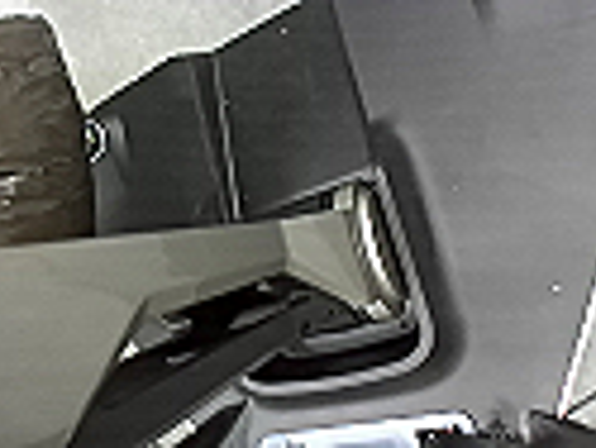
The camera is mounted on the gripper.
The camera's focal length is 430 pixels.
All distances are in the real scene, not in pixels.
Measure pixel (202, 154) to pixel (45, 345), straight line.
43.1 cm
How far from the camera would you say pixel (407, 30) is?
45.4 cm
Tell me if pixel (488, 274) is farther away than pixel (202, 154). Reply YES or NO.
NO
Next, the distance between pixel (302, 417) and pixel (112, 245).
32.4 cm
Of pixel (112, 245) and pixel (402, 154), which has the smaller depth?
pixel (112, 245)
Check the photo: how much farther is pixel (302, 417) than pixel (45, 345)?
28.6 cm
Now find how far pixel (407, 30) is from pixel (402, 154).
13.5 cm
